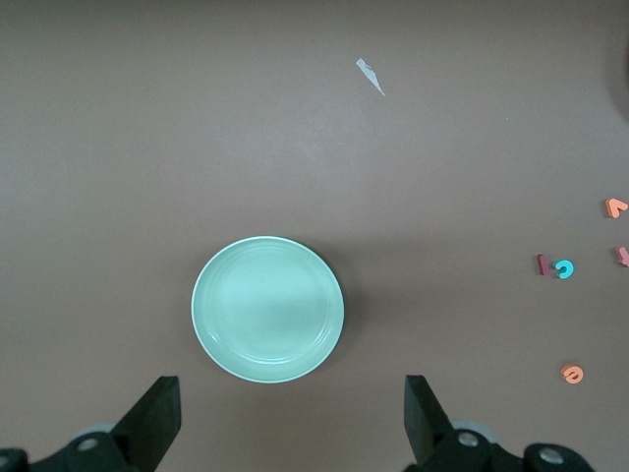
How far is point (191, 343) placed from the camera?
52.5cm

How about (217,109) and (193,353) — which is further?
(193,353)

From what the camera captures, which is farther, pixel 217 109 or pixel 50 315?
pixel 50 315

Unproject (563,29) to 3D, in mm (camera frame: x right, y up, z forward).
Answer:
(308, 264, 473)

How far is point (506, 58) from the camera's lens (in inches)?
18.80

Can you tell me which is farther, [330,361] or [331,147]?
[330,361]

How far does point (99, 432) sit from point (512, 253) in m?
0.52

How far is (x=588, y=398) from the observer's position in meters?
0.53

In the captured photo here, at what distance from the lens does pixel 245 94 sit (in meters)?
0.48

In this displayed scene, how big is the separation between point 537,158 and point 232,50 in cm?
41.6

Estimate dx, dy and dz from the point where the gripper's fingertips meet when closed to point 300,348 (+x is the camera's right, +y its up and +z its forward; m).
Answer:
(-0.013, -0.084, 0.350)

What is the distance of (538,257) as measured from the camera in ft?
1.66

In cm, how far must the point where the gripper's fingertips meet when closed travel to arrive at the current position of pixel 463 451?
8.2

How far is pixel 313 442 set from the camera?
54.2cm

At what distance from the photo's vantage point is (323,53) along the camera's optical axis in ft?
1.57

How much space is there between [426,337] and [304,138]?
314 mm

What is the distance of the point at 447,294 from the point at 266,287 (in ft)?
0.80

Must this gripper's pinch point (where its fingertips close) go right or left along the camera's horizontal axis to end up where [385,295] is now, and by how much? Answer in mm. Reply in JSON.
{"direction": "right", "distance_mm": 103}

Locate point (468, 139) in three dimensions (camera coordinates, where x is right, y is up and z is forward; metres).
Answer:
(0.195, 0.131, 0.490)

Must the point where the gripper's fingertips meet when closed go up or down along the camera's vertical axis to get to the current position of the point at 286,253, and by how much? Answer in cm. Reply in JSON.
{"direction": "up", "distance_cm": 4.5}

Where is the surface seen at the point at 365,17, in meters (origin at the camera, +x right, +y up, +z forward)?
(0.060, 0.279, 0.473)

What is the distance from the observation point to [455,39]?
0.47 metres

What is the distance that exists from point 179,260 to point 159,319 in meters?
0.09

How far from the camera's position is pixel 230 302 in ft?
1.67

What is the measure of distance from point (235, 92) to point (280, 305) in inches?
11.09
